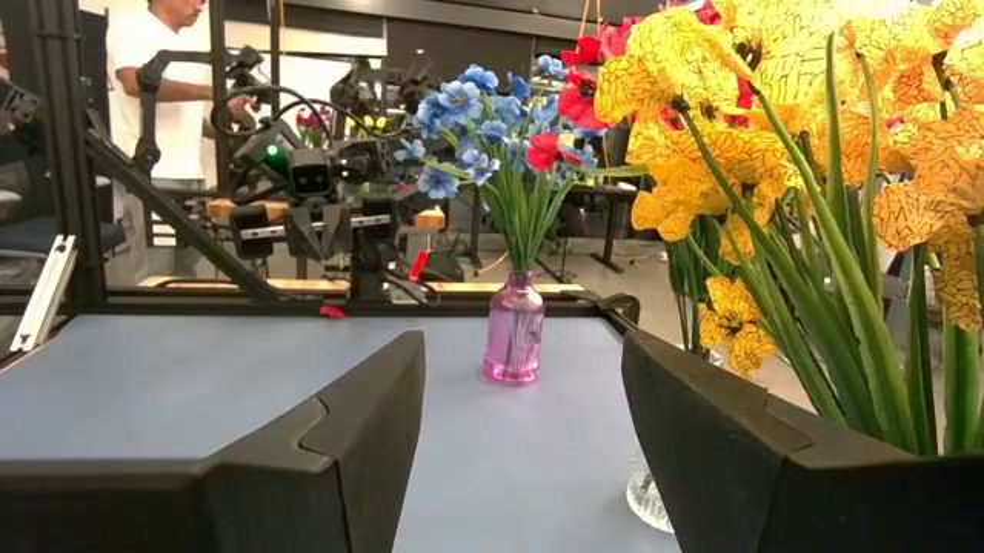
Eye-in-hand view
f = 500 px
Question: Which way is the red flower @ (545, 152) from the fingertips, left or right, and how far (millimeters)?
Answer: 19 mm to the right

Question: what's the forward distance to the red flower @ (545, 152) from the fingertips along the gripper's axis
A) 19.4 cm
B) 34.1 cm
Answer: A

